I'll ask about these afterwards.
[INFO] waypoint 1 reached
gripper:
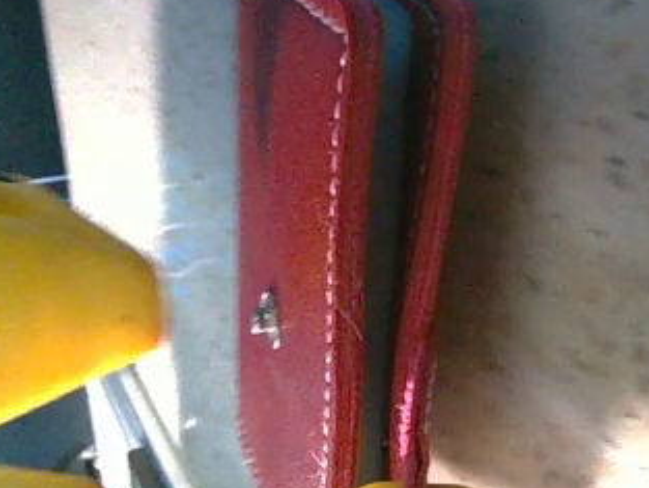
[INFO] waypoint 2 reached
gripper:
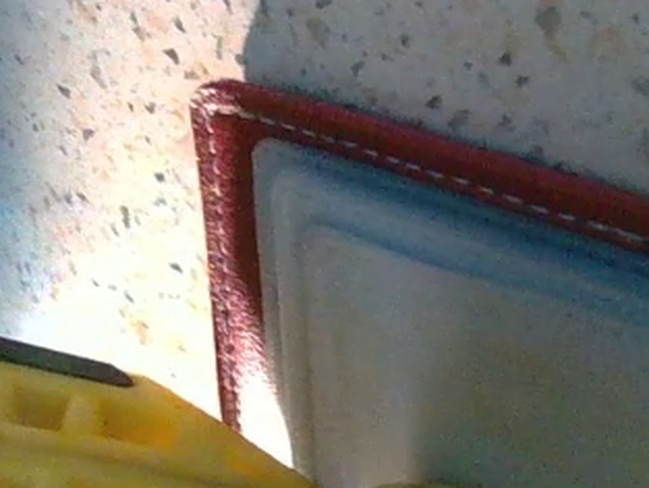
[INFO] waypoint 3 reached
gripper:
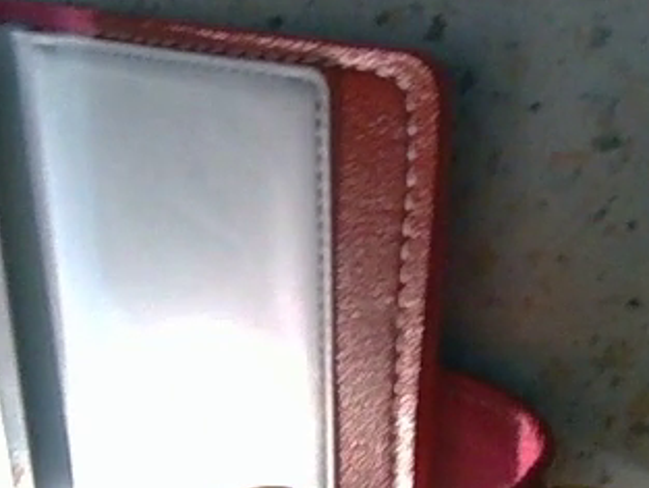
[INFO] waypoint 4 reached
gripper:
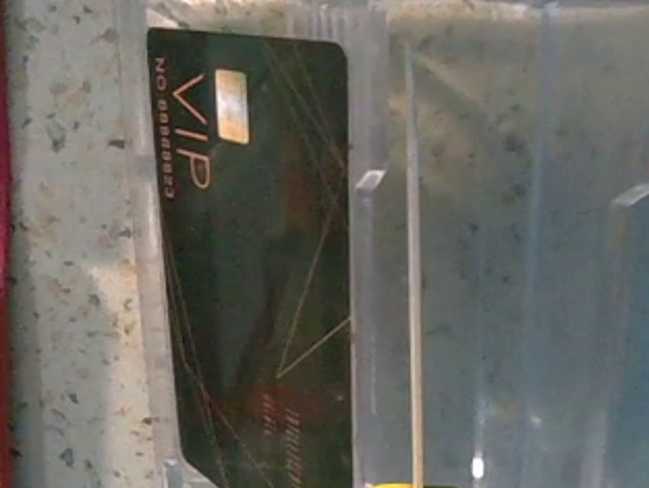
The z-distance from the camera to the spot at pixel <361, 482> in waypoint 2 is 99 mm.
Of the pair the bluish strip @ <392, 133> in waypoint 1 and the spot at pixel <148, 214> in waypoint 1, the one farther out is the spot at pixel <148, 214> in waypoint 1.
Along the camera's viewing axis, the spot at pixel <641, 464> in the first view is 95 mm out.
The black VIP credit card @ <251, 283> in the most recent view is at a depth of 130 mm.
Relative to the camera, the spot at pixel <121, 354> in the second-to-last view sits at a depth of 132 mm.
